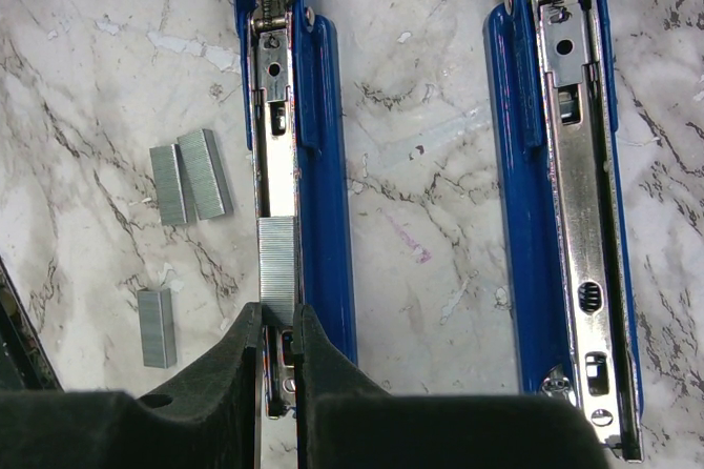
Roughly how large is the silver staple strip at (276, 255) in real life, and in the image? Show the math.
True size: about 3.3 cm
Edges: (276, 217), (278, 321)
Size in the image = sqrt((278 - 276)^2 + (321 - 217)^2) = 104 px
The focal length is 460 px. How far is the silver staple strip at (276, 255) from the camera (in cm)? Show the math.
Depth = focal length * true size / size in the image = 460 * 3.3 / 104 = 14.6 cm
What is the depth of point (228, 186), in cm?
18.9
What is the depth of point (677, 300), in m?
0.149
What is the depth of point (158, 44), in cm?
18.8
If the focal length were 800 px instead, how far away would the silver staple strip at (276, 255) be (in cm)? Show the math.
Depth = focal length * true size / size in the image = 800 * 3.3 / 104 = 25.4 cm
